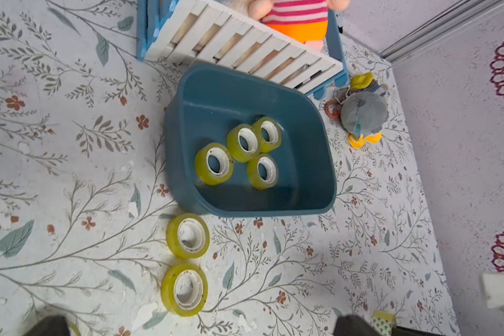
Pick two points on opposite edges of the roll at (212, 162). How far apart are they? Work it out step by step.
True size ≈ 4.7 cm
Edges: (205, 147), (222, 182)
Size in the image = √((222 − 205)² + (182 − 147)²) = 39 px
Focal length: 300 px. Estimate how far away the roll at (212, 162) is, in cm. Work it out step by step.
Depth = focal length × true size ÷ size in the image = 300 × 4.7 ÷ 39 = 36.2 cm
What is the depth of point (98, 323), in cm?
27.4
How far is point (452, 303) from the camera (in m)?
0.696
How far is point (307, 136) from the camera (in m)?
0.465
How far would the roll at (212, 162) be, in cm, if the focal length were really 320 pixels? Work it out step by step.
Depth = focal length × true size ÷ size in the image = 320 × 4.7 ÷ 39 = 38.6 cm
